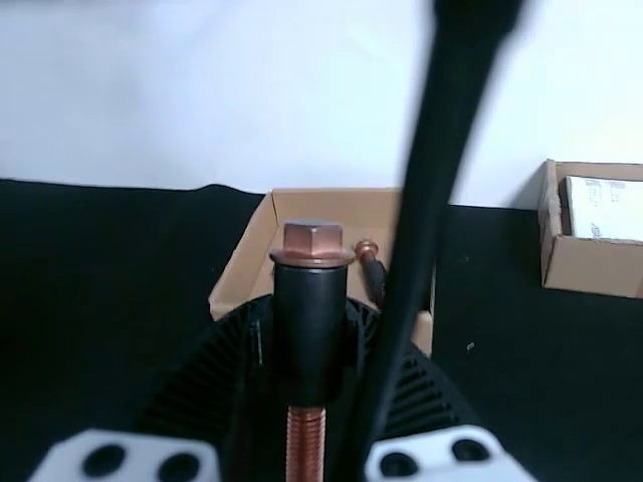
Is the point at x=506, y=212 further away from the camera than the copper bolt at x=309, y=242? yep
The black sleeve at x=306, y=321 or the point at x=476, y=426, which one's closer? the point at x=476, y=426
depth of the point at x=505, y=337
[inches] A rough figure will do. around 13 in
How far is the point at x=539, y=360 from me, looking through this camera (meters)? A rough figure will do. around 0.30 m
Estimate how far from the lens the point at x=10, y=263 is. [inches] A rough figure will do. around 18 in
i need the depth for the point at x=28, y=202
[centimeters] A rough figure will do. around 56 cm
